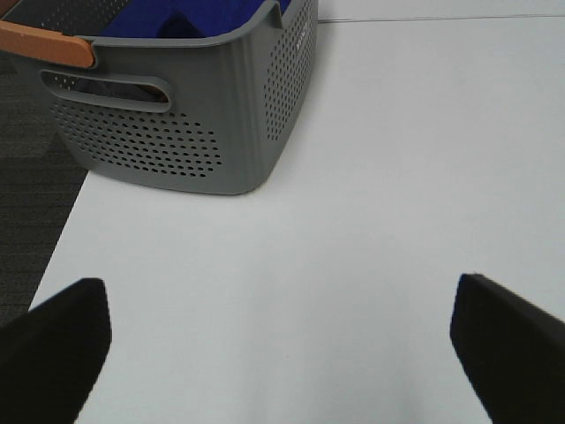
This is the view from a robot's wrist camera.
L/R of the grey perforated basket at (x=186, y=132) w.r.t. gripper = left
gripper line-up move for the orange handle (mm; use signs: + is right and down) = (-176, -58)
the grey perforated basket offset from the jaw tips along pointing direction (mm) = 288
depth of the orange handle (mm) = 335
